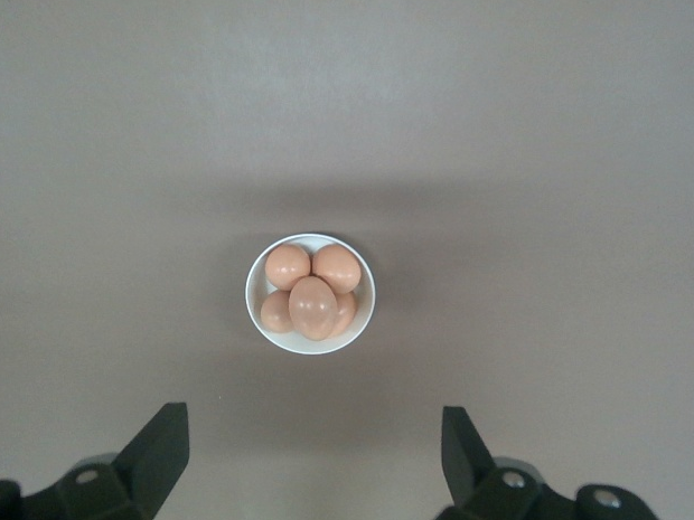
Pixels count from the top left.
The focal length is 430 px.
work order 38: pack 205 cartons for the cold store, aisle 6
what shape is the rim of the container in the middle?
it's round.
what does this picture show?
a white bowl of brown eggs sits on a plain greyish surface, with two dark gripper fingers at the bottom of the view.
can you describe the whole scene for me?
a small white bowl holding several brown eggs is near the middle of a plain, greyish-beige surface. soft shadows fall around it, and the black fingers of a gripper reach in from the bottom left and bottom right. nothing else is on the surface.
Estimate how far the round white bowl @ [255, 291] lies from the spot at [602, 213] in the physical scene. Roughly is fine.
350 millimetres
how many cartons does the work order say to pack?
205 cartons
